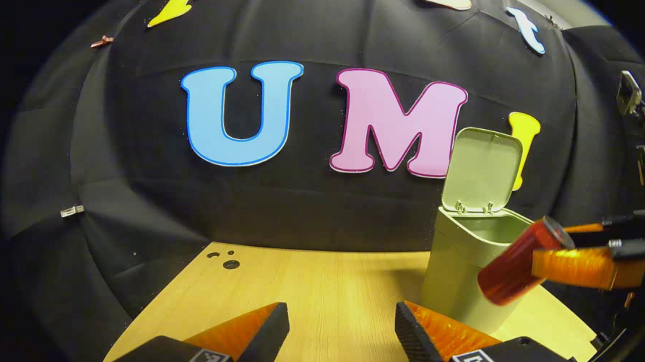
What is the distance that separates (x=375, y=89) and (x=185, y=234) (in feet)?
2.449

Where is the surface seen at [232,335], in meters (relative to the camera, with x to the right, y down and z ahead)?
(-0.050, 0.089, 0.088)

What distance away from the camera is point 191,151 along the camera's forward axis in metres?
0.533

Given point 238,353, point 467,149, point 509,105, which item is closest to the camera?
point 238,353

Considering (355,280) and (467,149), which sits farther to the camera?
(355,280)

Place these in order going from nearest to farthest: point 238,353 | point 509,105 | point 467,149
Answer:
1. point 238,353
2. point 467,149
3. point 509,105

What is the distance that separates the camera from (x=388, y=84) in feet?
1.682

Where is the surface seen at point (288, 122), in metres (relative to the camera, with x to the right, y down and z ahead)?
(-0.081, -0.157, 0.530)

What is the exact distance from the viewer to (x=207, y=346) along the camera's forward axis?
0.238 ft

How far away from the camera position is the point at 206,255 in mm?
650

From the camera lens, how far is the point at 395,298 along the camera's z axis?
48.2 cm

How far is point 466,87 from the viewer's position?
51.6cm

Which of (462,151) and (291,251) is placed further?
(291,251)

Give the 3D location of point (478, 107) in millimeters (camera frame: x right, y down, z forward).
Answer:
(438, -259, 525)

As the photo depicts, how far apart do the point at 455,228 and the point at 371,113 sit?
1.167 feet

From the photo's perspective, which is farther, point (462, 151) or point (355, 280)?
point (355, 280)

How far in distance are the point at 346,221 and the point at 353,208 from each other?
0.166 feet

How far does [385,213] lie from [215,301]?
527mm

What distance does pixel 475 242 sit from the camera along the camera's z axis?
0.276 metres

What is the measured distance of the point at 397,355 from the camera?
0.291 meters

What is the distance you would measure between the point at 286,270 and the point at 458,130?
662 mm

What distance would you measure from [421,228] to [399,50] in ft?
1.916

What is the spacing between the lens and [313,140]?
55.3 cm
